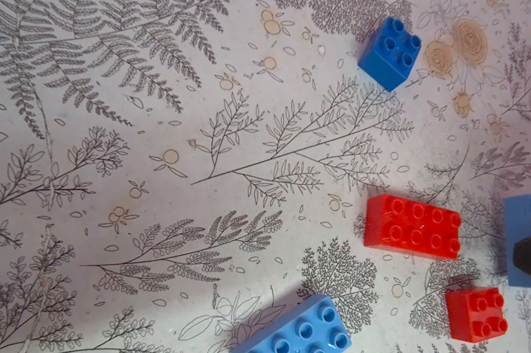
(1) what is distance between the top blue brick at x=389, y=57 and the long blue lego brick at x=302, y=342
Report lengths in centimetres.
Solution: 18.7 cm.
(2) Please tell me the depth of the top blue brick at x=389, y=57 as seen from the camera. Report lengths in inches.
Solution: 9.5 in.
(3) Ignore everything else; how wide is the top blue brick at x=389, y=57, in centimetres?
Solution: 3.9 cm.
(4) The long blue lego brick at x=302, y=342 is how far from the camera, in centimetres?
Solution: 19.8 cm.
